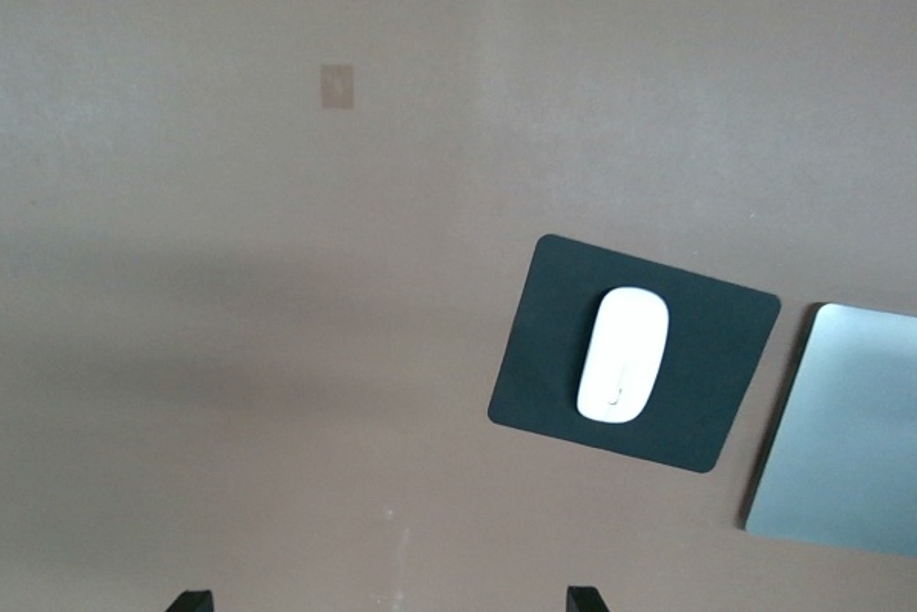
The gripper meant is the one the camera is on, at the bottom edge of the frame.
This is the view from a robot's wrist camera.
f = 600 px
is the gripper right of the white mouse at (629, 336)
no

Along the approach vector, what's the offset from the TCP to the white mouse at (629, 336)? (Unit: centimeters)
30.9

